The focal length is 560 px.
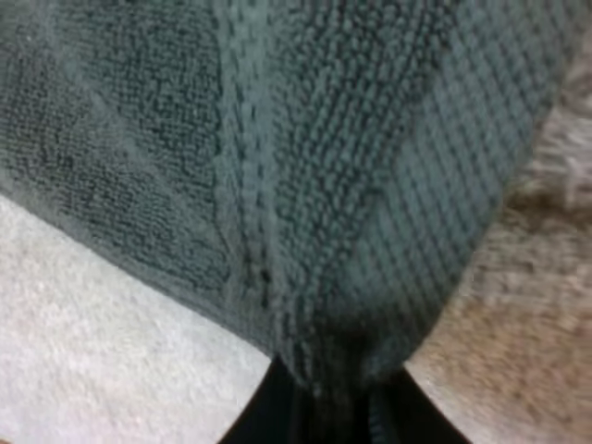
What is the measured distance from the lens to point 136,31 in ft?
0.416

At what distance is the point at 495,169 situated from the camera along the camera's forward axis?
0.317 ft

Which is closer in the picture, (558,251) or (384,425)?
(384,425)

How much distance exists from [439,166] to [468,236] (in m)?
0.014

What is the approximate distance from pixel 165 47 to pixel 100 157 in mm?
38

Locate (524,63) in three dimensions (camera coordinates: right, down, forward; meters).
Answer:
(0.035, -0.026, 0.090)

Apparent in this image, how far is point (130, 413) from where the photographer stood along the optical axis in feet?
0.693

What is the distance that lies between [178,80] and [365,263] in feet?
0.200

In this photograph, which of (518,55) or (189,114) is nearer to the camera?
(518,55)

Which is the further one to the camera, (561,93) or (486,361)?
(486,361)

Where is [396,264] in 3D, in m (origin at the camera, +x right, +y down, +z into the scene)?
(0.017, 0.006, 0.103)

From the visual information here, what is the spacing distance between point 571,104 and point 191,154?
79mm

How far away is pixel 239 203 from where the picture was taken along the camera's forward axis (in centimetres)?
12.3

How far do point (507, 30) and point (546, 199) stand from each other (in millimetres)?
30

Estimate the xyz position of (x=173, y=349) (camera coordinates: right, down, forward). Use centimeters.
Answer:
(-4.2, 3.9, 18.4)

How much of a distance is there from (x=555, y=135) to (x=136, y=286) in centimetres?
13.2

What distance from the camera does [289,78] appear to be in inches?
4.12

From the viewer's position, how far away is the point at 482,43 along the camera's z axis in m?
0.091

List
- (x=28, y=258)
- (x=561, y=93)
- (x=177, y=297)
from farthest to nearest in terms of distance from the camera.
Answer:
(x=28, y=258) → (x=177, y=297) → (x=561, y=93)

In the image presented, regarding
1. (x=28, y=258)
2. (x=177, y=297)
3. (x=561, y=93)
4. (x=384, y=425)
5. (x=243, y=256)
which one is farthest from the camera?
(x=28, y=258)

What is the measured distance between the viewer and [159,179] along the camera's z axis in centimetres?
13.9

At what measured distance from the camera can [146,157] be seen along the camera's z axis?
0.138 metres

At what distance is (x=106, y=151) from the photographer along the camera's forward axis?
0.146 m
